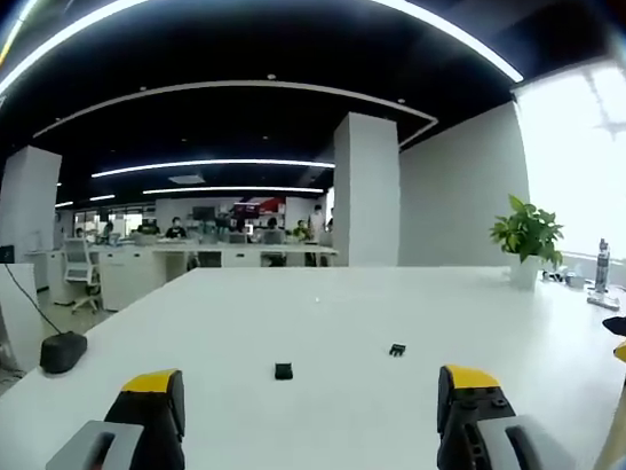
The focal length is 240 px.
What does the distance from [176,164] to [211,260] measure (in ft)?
9.583

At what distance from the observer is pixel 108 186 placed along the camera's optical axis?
406.4cm

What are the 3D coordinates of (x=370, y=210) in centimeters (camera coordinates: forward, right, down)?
(302.5, 72.7, -32.0)

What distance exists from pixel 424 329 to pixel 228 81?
3.187 metres

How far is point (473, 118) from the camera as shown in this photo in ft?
7.635

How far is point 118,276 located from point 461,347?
2958mm

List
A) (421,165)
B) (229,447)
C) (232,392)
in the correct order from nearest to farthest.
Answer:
(229,447) → (232,392) → (421,165)

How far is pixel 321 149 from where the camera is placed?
4426 mm

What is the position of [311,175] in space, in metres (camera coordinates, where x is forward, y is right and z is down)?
(5.280, -0.019, -1.309)

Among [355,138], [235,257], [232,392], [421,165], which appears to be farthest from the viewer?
[421,165]

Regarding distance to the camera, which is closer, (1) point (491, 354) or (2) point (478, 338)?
(1) point (491, 354)

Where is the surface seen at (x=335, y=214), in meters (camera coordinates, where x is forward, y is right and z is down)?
(3.410, 0.323, -0.284)

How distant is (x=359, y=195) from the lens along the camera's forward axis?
9.875ft

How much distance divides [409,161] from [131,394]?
4314 millimetres

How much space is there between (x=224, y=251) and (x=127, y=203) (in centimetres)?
410.4

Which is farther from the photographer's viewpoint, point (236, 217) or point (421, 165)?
point (236, 217)

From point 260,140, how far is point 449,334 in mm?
4395

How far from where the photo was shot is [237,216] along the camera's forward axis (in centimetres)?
491.3

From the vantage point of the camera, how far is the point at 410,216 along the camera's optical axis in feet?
12.144

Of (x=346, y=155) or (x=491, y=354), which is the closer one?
(x=491, y=354)

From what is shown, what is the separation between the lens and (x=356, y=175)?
3.015 meters

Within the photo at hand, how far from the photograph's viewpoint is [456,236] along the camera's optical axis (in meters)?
2.668

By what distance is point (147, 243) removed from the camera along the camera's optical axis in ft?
7.842
